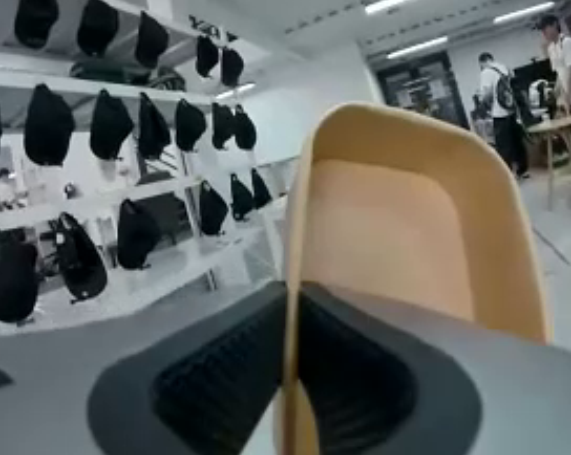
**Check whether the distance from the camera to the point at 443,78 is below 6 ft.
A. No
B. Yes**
A

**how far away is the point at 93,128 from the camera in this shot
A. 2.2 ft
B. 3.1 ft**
B

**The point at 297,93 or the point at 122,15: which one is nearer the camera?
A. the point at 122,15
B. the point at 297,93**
A

